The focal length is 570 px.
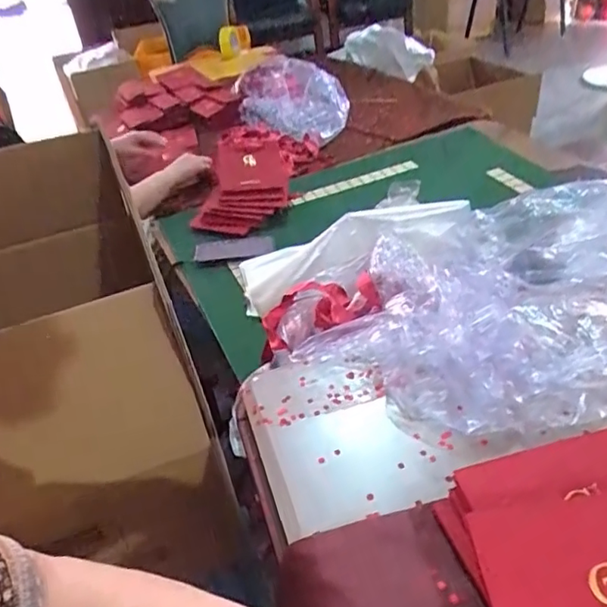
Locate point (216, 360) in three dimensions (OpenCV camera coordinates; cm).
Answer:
(-19.0, 12.5, 124.3)

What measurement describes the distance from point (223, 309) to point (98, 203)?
0.328 meters

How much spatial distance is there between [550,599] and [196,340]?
3.264 feet

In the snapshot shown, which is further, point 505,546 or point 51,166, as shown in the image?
point 51,166

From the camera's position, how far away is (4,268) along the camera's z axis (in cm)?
104.6

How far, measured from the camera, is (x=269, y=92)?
5.473 feet

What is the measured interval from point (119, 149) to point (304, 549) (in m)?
1.567

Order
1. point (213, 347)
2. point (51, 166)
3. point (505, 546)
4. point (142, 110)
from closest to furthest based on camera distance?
point (505, 546) → point (51, 166) → point (213, 347) → point (142, 110)

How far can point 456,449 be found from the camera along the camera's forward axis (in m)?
0.438

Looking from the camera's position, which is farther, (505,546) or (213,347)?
(213,347)

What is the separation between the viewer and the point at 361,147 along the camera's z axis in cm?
158.0

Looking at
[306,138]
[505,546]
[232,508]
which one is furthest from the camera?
[306,138]

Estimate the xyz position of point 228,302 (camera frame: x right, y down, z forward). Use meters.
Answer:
(-0.153, -0.002, 1.161)

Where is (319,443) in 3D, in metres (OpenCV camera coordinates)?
(0.013, 0.118, 0.480)

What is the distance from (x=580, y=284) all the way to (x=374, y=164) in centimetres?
93.2

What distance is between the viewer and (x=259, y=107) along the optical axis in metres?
1.697

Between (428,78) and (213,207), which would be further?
(428,78)

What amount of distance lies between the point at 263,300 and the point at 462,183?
27.04 inches

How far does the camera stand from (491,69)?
2521 millimetres

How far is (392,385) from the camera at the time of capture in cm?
48.4

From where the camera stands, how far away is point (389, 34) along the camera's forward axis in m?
2.078

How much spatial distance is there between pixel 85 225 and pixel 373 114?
94.3cm

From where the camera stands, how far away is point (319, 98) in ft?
5.139
